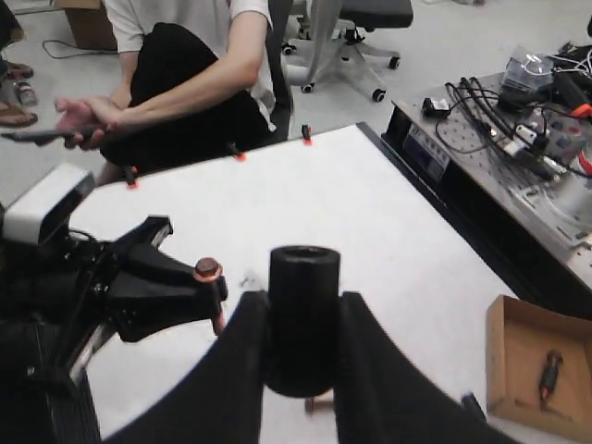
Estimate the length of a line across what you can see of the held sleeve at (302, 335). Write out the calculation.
Real size ≈ 3.5 cm
Edge pixels: (301, 397), (304, 246)
Size in pixels = √((304 − 301)² + (397 − 246)²) = 151 px
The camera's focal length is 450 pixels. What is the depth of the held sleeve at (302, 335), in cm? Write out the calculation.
Depth = focal length × real size / size in pixels = 450 × 3.5 / 151 = 10.4 cm
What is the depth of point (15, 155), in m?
1.705
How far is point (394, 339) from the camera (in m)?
0.629
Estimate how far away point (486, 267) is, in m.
0.731
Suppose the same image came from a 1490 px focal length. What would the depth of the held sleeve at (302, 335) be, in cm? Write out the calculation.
Depth = focal length × real size / size in pixels = 1490 × 3.5 / 151 = 34.5 cm
